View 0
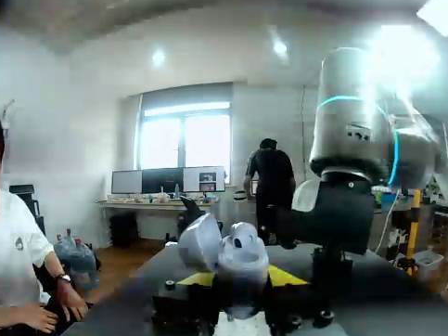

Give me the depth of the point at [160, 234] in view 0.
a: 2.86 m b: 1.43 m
a
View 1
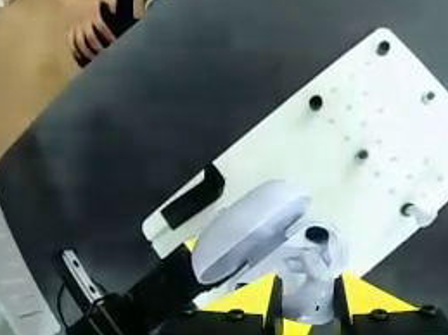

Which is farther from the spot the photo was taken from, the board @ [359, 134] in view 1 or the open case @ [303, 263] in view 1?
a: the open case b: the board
b
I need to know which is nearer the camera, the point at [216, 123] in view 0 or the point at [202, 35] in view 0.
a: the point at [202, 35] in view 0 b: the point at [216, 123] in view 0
a
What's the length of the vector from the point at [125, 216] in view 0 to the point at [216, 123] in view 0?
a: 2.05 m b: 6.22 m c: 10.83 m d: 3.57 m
a
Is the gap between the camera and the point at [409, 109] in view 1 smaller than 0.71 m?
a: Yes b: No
a
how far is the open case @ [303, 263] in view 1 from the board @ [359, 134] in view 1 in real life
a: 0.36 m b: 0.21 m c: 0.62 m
b
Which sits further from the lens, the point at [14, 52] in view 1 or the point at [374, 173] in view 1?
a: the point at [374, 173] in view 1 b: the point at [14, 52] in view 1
b
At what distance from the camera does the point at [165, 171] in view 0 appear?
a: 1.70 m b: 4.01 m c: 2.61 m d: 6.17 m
c
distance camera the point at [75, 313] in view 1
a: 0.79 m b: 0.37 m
b
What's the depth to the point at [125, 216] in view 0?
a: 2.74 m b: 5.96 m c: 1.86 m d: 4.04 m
a
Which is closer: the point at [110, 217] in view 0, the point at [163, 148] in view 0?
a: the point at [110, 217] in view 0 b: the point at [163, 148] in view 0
a
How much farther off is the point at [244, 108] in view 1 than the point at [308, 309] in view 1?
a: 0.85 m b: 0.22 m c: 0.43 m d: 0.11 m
b
